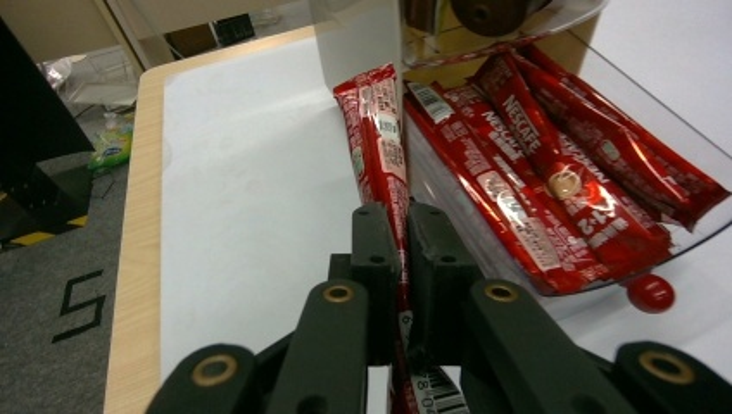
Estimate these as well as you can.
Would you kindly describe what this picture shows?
A dark gripper holds a slender red sachet over a white-topped table, beside a clear container filled with similar red Nescafé sachets.
How much is the distance from the spot at [453, 66] to the tray wall at [432, 173] in millimetres? No need to be exact.
about 92 mm
Tell me how far into the scene the spot at [586, 169] sits, measured from the camera. Answer in millimetres. No need to be exact.
about 184 mm
the depth at the tray wall at [432, 173] in millimetres? No need to be exact.
about 196 mm
Please compute the straight-line distance between the spot at [681, 180] and the spot at [40, 252]. Answer in millimetres. No need to be exact.
about 1489 mm
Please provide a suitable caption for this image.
Robotic gripper holding a red coffee sachet
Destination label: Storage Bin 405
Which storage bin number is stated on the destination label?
The destination label states storage bin 405.
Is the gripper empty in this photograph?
No, the gripper is holding a red packet.
